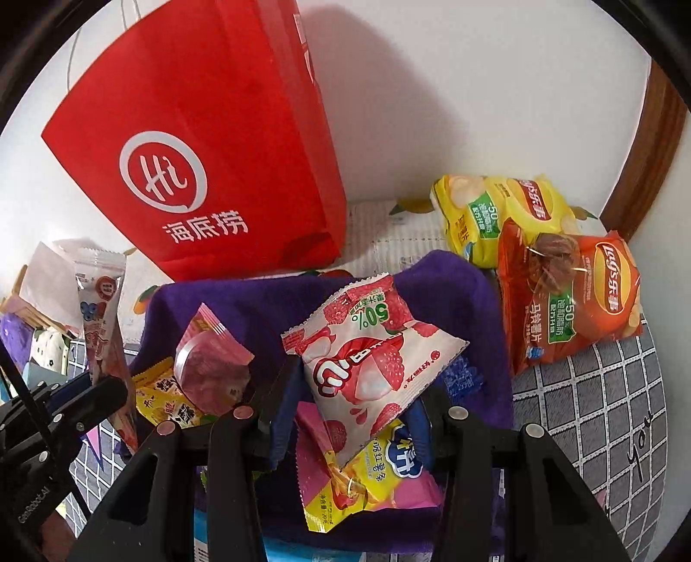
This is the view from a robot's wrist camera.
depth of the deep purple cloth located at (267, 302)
Maybe 23.4 centimetres.

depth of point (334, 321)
Maybe 12.4 centimetres.

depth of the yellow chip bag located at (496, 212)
Maybe 20.9 centimetres.

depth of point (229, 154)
Maybe 14.3 centimetres.

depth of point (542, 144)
Maybe 23.0 centimetres.

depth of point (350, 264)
Maybe 27.3 centimetres.

